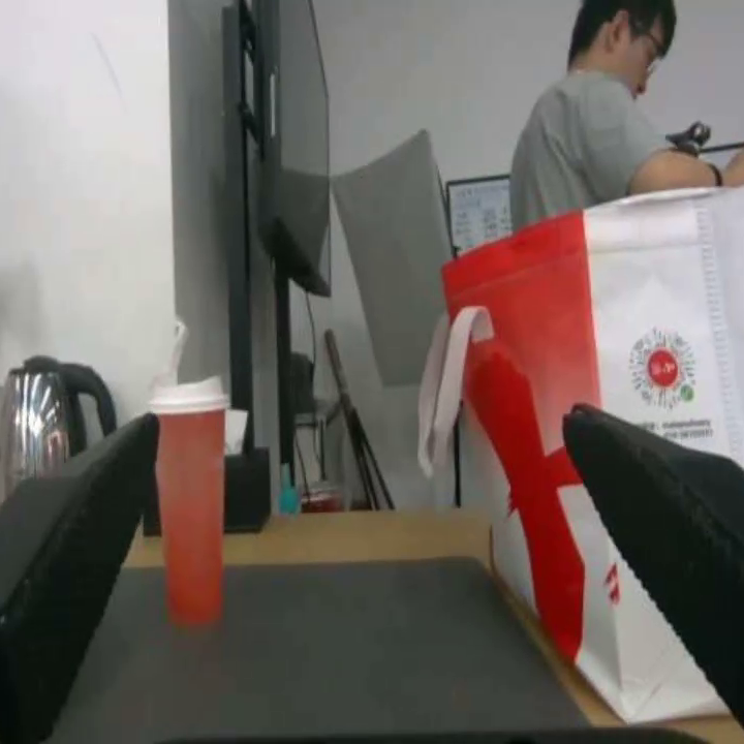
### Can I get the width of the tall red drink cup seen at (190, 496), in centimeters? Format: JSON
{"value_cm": 6.6}

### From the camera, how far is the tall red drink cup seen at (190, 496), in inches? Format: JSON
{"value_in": 20.5}

